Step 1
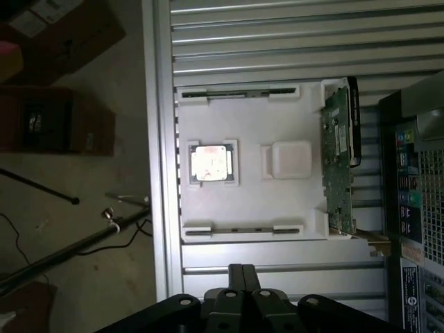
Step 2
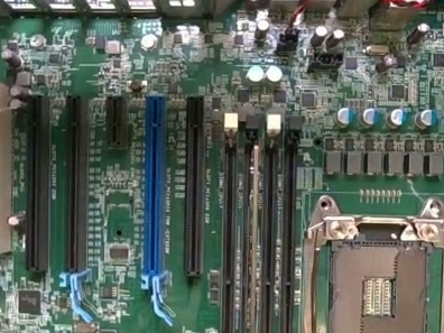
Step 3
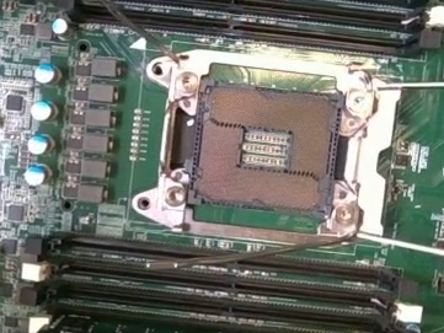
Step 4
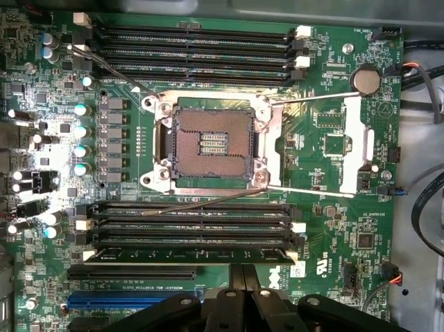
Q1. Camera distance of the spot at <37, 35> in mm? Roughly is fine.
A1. 192 mm.

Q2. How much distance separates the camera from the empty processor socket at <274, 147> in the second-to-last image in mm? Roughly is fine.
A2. 204 mm.

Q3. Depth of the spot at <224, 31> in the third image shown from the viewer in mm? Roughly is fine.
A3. 200 mm.

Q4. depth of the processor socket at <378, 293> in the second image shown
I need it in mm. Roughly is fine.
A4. 226 mm.

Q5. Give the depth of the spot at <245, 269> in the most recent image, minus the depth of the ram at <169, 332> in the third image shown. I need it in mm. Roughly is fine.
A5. -59 mm.

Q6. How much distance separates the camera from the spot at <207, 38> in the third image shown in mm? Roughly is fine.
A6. 203 mm.

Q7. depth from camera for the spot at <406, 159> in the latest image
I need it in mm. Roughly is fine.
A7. 225 mm.

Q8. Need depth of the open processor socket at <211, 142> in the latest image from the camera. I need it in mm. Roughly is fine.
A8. 201 mm.

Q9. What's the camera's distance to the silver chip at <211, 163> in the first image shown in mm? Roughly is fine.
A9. 331 mm.

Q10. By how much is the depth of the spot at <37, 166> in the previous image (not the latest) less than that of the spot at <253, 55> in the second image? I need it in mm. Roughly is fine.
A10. 41 mm.

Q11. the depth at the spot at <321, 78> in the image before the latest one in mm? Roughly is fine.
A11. 205 mm.

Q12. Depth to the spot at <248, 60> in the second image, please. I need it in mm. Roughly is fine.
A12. 236 mm.

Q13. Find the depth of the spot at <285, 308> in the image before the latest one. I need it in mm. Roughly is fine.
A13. 205 mm.

